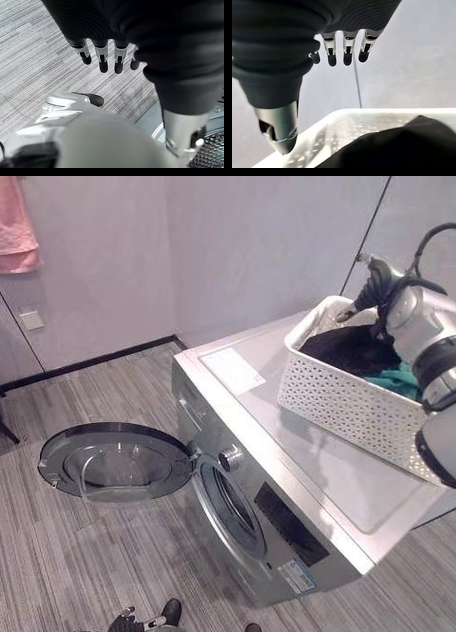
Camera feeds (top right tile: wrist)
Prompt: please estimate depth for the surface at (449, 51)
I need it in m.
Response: 0.308m

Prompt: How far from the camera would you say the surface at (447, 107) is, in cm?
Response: 32.0cm

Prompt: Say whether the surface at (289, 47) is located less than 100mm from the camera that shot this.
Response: yep

